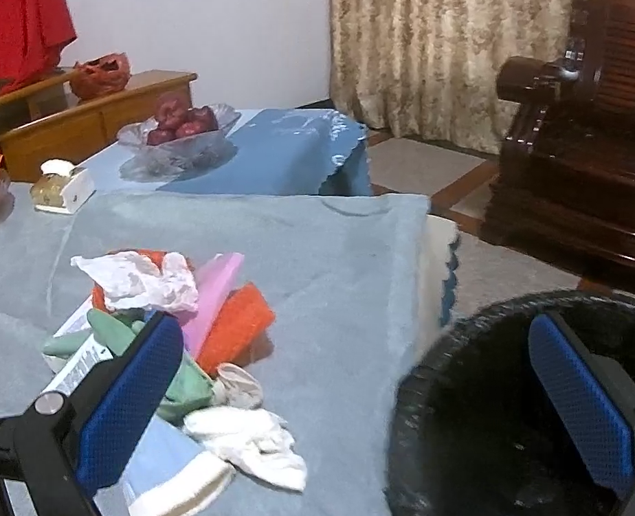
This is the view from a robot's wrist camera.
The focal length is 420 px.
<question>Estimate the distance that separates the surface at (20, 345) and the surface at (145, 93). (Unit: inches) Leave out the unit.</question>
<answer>49.4</answer>
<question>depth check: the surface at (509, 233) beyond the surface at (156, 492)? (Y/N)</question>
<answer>Y</answer>
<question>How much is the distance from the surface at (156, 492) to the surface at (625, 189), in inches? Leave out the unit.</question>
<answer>48.5</answer>
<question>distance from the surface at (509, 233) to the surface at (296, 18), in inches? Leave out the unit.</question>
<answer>69.9</answer>
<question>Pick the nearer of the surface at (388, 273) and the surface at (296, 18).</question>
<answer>surface at (388, 273)</answer>
